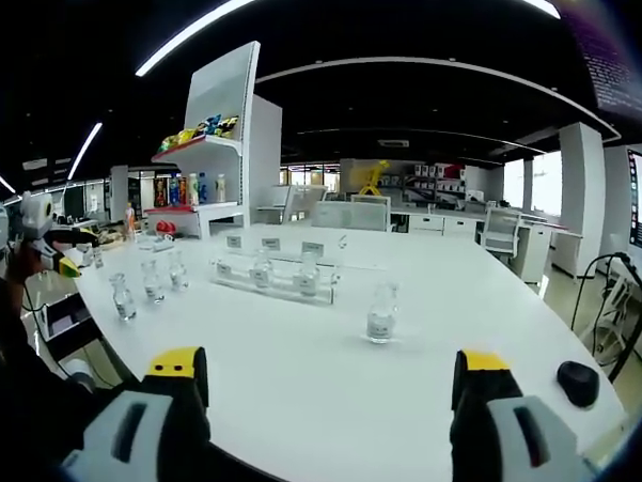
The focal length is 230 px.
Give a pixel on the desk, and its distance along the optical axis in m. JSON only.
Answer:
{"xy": [300, 361], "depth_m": 0.280}

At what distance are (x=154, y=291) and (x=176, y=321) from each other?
115 millimetres

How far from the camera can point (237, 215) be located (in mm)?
1403

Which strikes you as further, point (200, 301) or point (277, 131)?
point (277, 131)

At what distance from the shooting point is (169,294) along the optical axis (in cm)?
45.2

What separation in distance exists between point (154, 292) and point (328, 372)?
412 millimetres

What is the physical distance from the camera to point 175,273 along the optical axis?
47.1 cm

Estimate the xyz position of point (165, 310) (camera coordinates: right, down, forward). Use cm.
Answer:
(-33.3, 14.5, 37.9)

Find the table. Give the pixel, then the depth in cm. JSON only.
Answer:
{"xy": [332, 351], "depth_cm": 30.5}

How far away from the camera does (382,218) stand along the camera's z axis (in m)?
1.274

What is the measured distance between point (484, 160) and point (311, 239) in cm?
593.2

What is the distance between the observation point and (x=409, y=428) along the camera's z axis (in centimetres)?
16.0

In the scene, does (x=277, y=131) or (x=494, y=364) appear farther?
(x=277, y=131)

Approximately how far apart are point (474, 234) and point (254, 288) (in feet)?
8.103

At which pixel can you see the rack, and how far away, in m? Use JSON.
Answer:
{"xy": [273, 276], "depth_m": 0.493}

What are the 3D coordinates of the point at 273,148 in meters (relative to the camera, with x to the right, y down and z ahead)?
(-0.810, -1.584, 3.566)

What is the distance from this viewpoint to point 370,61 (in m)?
2.109

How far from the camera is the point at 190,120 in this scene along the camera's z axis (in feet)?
4.546

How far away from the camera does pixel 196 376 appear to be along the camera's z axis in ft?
0.223

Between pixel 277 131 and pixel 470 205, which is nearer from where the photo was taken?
pixel 277 131
